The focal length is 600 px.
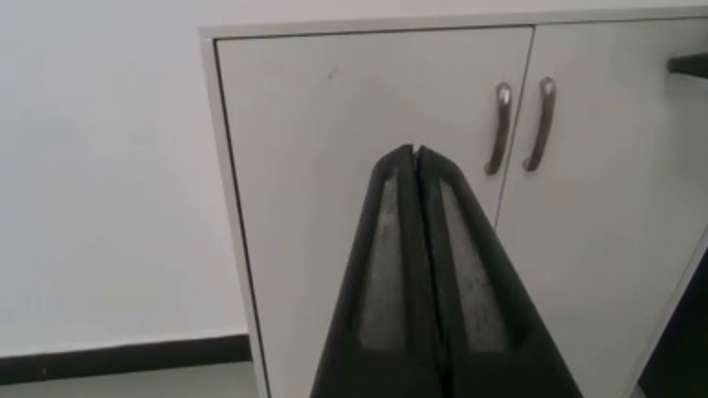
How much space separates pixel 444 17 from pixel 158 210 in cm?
55.8

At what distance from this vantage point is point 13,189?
0.794 m

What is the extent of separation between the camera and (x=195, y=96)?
733mm

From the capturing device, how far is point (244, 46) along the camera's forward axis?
0.409 meters

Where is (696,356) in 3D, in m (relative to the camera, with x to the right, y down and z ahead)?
(0.503, 0.232, 0.866)

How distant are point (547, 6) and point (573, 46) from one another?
0.040 metres

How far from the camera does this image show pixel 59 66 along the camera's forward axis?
69.7 cm

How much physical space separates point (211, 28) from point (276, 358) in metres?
0.375

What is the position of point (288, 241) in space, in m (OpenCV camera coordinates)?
(-0.057, 0.037, 0.531)

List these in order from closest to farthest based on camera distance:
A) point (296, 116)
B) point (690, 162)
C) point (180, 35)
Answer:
point (296, 116) < point (690, 162) < point (180, 35)

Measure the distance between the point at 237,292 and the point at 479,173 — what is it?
56.8 centimetres

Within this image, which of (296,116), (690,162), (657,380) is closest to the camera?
(296,116)

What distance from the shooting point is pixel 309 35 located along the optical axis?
41.4 cm

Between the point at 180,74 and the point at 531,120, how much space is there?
0.429 metres

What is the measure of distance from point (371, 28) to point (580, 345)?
19.77 inches

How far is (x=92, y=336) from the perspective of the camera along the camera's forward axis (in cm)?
99.2

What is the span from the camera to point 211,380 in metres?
1.039

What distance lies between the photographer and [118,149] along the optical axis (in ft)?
2.541

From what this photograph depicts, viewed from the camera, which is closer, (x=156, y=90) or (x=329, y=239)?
(x=329, y=239)

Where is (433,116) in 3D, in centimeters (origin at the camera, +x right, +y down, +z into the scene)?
(6.4, -6.6, 47.7)

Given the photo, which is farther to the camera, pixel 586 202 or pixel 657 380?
pixel 657 380

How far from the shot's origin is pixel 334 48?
0.424 metres
